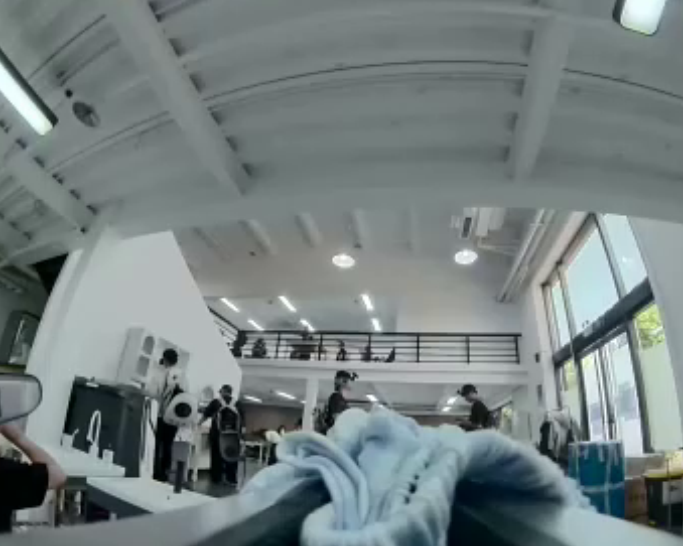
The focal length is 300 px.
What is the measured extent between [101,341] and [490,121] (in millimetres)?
4202

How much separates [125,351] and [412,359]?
19.400 feet

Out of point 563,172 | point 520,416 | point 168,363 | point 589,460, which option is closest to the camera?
point 563,172

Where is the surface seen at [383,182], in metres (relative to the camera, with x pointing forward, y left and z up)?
(1.971, -0.266, 0.595)

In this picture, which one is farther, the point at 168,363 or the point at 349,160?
the point at 168,363

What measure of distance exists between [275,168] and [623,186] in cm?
245.4

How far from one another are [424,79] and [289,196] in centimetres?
112.0

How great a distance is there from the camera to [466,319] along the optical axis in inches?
275.09

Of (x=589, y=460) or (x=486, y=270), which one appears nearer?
(x=589, y=460)

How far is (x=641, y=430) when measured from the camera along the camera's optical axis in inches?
94.32

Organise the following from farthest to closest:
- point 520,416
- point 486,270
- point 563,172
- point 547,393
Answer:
point 486,270, point 520,416, point 547,393, point 563,172

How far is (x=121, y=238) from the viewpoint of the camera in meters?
2.745

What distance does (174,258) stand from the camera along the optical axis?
446.2 cm

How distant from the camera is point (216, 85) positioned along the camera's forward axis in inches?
66.56

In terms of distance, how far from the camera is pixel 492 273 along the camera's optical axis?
723.9 cm

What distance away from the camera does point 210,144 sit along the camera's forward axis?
6.254 ft

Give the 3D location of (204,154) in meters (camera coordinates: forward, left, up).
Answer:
(1.942, 0.900, 0.794)

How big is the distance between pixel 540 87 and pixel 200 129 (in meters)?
1.908

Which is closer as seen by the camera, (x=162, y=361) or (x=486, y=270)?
(x=162, y=361)

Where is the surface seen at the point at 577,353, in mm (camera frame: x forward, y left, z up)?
(4318, -4177, -1308)

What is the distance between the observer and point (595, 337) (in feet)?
12.489

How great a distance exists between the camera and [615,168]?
1619 millimetres

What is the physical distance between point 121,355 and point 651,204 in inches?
215.35
